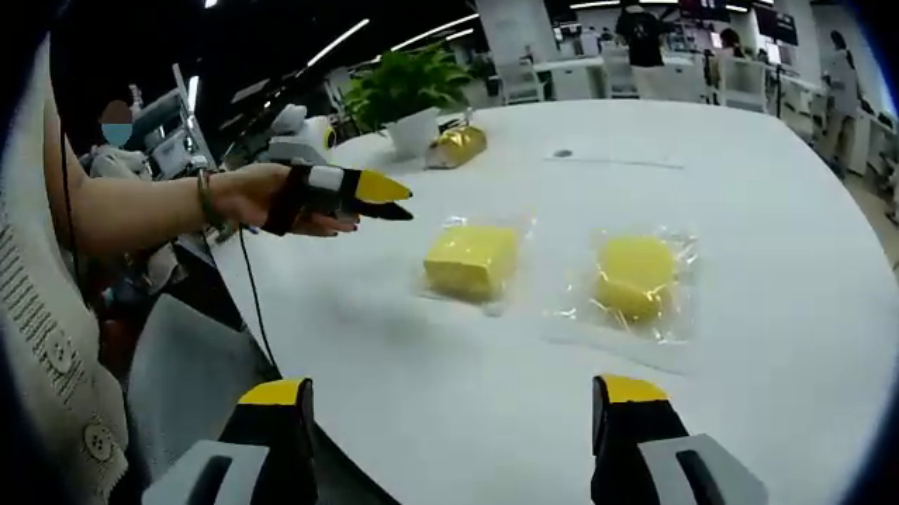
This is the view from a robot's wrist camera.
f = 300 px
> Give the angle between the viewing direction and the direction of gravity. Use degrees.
57
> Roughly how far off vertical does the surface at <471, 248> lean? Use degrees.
89
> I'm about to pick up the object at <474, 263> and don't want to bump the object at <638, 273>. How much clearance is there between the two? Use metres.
0.090
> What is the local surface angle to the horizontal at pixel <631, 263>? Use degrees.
10
